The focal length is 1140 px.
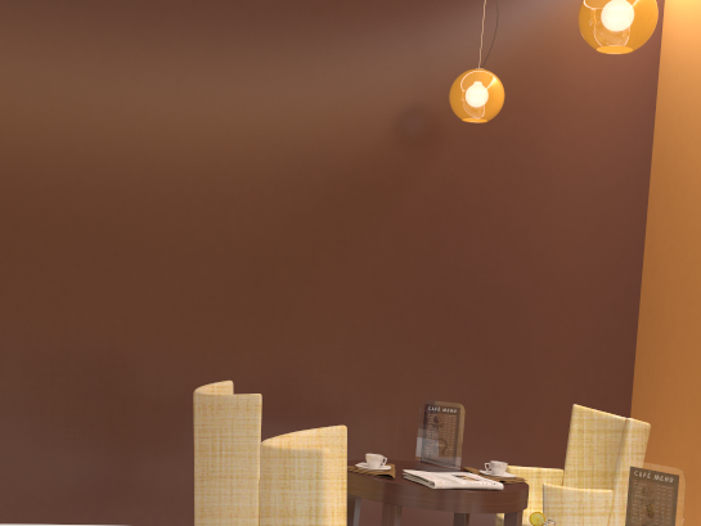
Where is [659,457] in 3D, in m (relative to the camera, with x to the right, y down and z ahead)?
(1.76, 1.11, 6.68)

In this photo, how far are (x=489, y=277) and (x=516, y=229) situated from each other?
0.33 m

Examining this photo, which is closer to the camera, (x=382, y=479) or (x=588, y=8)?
(x=588, y=8)

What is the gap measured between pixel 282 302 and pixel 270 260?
25 cm

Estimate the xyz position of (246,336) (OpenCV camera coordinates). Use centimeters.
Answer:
(-60, 42, 651)

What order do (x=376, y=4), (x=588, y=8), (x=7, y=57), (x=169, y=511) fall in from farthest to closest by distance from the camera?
(x=376, y=4) → (x=169, y=511) → (x=7, y=57) → (x=588, y=8)

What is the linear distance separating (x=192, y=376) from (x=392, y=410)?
122 cm

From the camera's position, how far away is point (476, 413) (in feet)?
22.6

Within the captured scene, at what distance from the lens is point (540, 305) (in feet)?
22.9

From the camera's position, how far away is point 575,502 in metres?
5.33

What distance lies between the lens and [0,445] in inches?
234

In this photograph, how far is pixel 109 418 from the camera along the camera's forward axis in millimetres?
6203

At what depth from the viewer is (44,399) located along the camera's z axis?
19.8ft

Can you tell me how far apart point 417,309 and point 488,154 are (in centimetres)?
102

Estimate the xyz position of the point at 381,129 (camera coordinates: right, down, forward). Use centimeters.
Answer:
(18, -79, 678)

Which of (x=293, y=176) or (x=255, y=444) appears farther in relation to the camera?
(x=293, y=176)

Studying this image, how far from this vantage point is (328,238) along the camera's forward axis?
667cm

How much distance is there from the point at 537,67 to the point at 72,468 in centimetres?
362

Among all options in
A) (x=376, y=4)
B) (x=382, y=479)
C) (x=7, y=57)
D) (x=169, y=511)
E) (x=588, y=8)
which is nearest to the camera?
(x=588, y=8)

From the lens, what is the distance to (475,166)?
6.92m

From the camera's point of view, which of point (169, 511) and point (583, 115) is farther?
point (583, 115)

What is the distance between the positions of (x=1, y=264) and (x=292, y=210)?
1.69 meters

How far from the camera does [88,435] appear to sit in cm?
615
